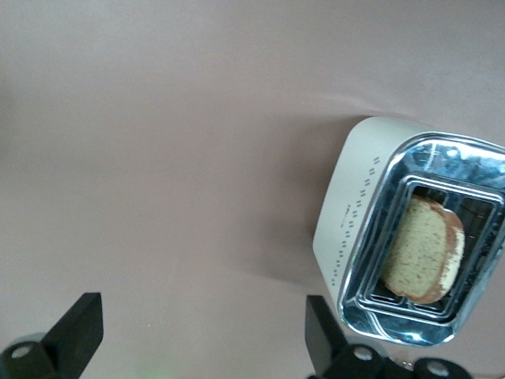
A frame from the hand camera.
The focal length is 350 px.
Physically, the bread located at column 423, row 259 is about 10.2 centimeters in length.
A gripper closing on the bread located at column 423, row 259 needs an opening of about 7.0 centimeters.
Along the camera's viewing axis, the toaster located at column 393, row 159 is 35.0 centimeters out.
